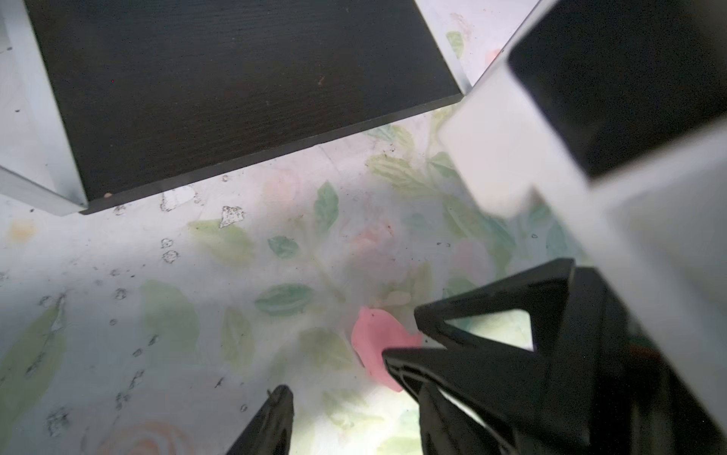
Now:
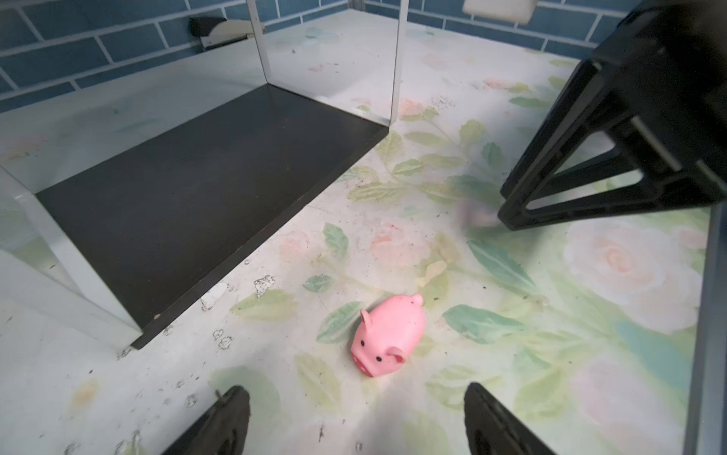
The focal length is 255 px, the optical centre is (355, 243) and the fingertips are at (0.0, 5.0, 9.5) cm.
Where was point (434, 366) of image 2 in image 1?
[338, 382]
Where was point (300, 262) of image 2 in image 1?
[278, 213]
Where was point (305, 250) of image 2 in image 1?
[289, 202]
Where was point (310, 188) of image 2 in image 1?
[331, 129]
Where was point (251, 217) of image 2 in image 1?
[251, 129]
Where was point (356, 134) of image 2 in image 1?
[423, 81]
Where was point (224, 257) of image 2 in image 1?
[201, 164]
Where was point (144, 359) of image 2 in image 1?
[86, 227]
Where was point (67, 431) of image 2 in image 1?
[1, 258]
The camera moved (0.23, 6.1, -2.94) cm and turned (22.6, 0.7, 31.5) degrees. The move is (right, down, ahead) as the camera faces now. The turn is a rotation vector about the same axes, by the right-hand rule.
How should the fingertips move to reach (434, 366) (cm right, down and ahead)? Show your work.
Match in image 1: (338, 382)
Lens distortion: small
Without the rotation = (338, 382) rotated by (-22.6, -0.7, -31.5) degrees = (466, 536)
Disparity in y = 536 - 366 = 170 px
Pixels from centre = 536 - 243 = 293 px
Depth = (focal length * move down - pixels from centre * move ahead) / disparity = (255 * 6.1 - 293 * (-2.94)) / 170 = (1555.5 - (-861.42)) / 170 = 2416.92 / 170 = 14.2 cm
Right of the camera ~ 4.4 cm
Down from the camera ~ 6.4 cm
From the fingertips = (right, down, depth) - fingertips = (4.4, 6.4, 14.2) - (0.0, 5.0, 9.5) = (4.4, 1.4, 4.7) cm
Between the fingers? no
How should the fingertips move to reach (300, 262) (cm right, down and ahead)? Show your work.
Match in image 1: (278, 213)
Lens distortion: small
Without the rotation = (278, 213) rotated by (-22.6, -0.7, -31.5) degrees = (293, 360)
Disparity in y = 360 - 262 = 98 px
Pixels from centre = 360 - 243 = 117 px
Depth = (focal length * move down - pixels from centre * move ahead) / disparity = (255 * 6.1 - 117 * (-2.94)) / 98 = (1555.5 - (-343.98)) / 98 = 1899.48 / 98 = 19.4 cm
Right of the camera = (x - centre x) * depth / focal length = (300 - 355) * 19.4 / 255 = -4.2 cm
Down from the camera = (y - centre y) * depth / focal length = (262 - 243) * 19.4 / 255 = 1.4 cm
From the fingertips = (right, down, depth) - fingertips = (-4.2, 1.4, 19.4) - (0.0, 5.0, 9.5) = (-4.2, -3.6, 9.9) cm
Between the fingers? no
